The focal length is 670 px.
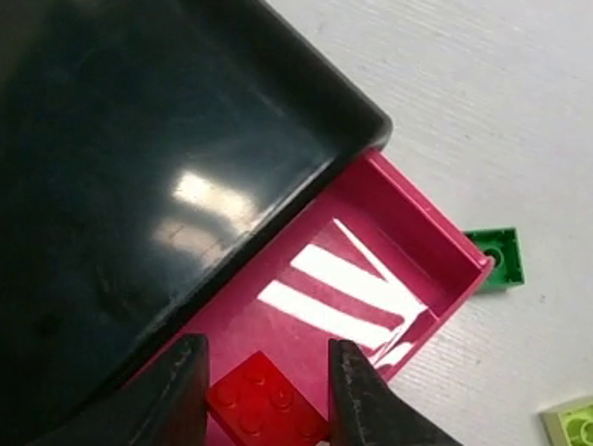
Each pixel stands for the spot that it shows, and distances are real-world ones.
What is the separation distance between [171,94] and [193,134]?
0.045ft

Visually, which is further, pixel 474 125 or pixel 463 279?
pixel 474 125

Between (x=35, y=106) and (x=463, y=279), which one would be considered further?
(x=463, y=279)

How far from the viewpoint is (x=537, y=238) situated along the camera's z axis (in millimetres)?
391

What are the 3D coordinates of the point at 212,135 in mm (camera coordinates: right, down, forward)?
(-24, -25, 195)

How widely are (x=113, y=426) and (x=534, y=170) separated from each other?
0.358m

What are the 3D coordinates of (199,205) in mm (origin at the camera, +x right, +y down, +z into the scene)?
(-27, -4, 189)

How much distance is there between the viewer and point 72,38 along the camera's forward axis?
0.199m

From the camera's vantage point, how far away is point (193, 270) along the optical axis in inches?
7.25

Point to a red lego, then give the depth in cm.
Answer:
[267, 412], 13.2 cm

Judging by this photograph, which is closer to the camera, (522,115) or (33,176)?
(33,176)

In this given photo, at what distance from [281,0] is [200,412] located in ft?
1.096

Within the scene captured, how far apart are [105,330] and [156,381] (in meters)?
0.073

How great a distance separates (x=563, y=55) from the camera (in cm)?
42.2

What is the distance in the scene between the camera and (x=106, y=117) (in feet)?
0.635

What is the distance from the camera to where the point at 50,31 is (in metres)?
0.199

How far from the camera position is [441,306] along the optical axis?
0.228 meters

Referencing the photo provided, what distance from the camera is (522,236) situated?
1.281 feet
